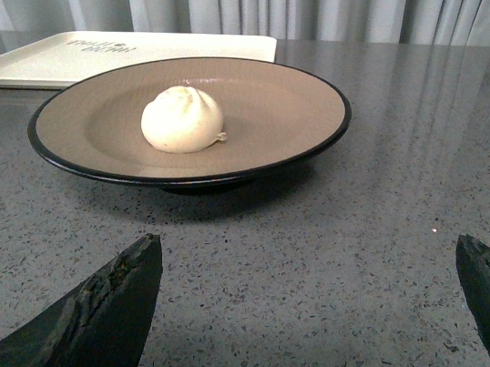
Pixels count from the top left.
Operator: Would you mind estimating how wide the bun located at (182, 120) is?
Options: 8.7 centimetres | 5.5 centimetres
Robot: 5.5 centimetres
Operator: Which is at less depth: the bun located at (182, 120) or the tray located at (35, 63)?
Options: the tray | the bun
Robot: the bun
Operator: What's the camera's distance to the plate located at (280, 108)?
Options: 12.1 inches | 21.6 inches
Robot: 12.1 inches
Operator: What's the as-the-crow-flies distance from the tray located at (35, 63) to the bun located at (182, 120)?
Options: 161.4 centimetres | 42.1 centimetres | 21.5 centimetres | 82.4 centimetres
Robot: 42.1 centimetres
